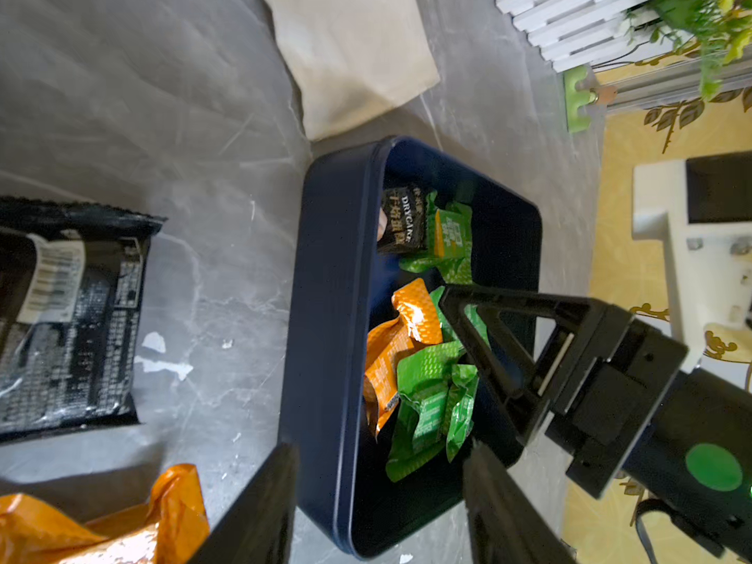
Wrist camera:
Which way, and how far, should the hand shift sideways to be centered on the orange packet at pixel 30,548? Left 11.4 centimeters
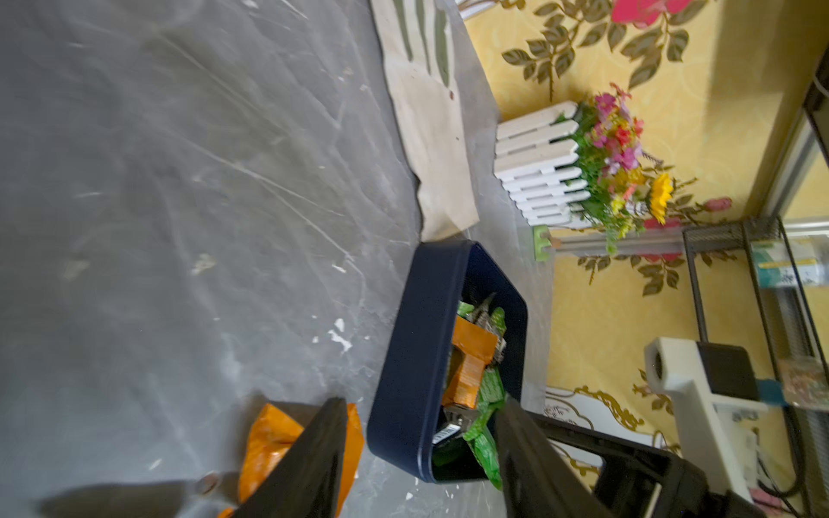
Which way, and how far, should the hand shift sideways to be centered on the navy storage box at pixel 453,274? Right 3.2 centimeters
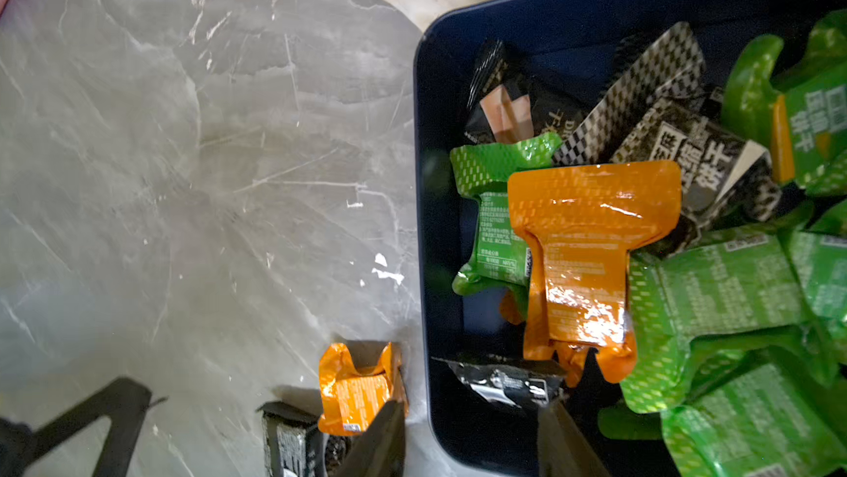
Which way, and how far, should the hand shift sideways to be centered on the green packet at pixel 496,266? Right 1.6 centimeters
